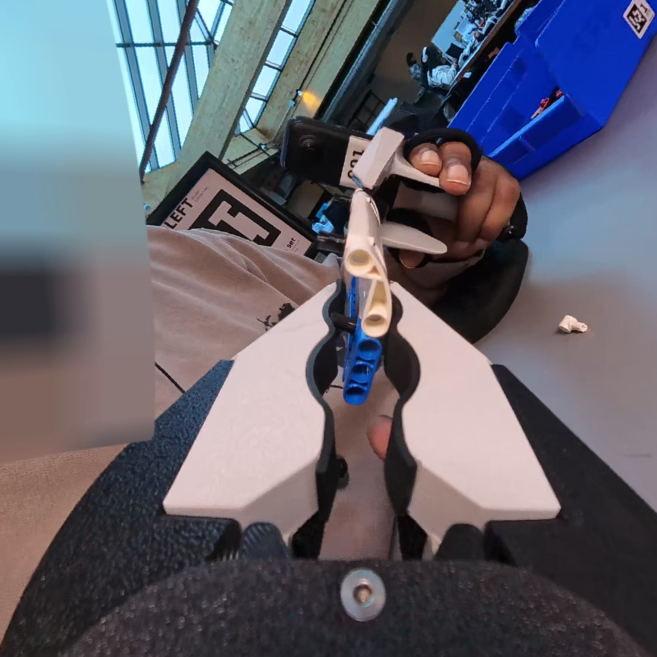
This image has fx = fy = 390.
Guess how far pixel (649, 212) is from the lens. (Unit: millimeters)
Roughly 219 millimetres
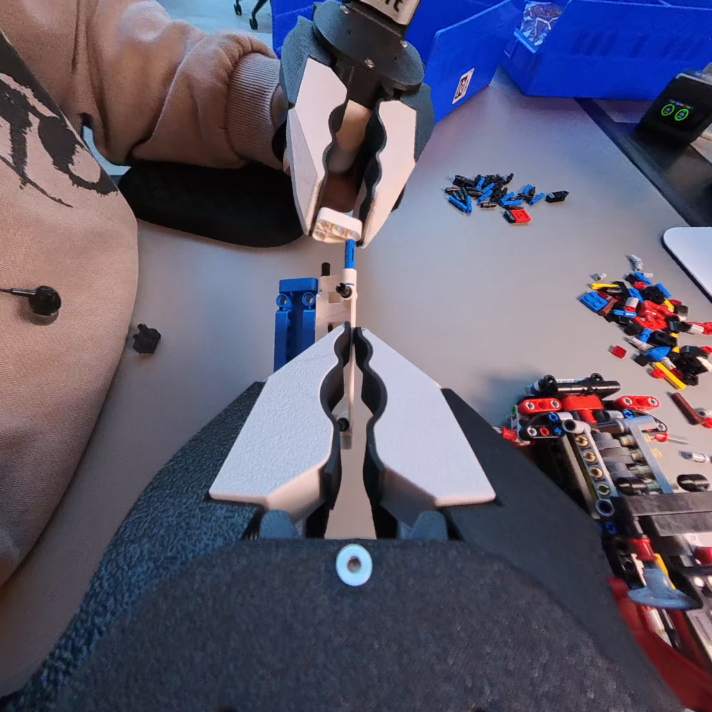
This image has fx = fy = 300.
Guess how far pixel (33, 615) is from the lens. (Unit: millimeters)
Roughly 140 millimetres
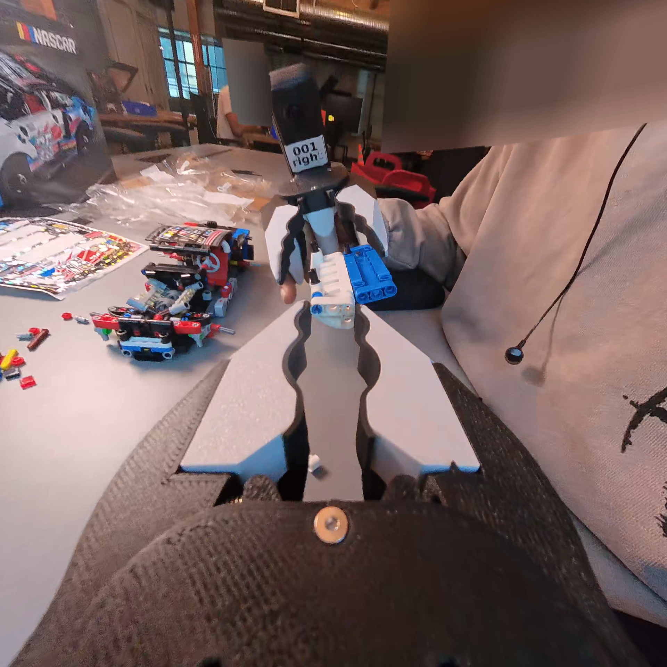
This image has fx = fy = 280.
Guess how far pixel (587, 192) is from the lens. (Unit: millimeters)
Roughly 199 millimetres
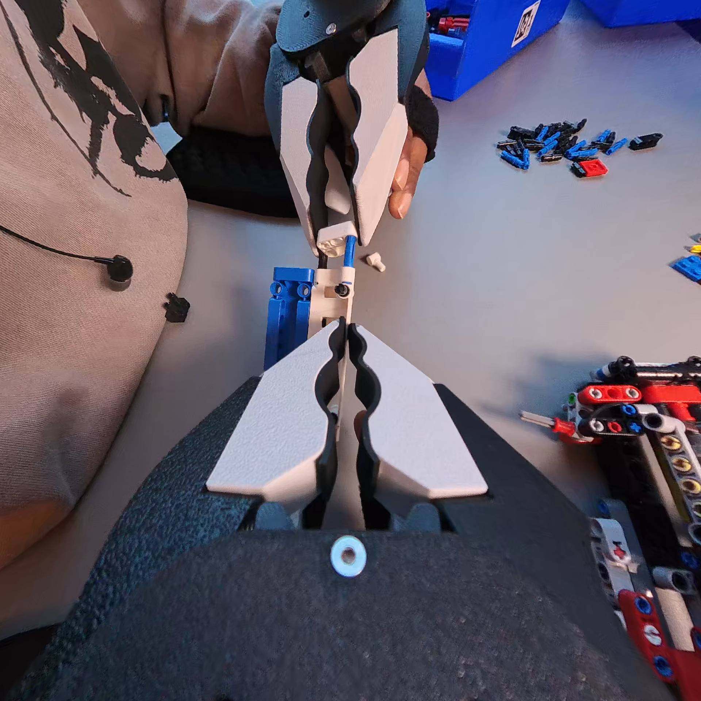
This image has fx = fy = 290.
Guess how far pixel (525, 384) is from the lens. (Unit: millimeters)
Roughly 172 millimetres
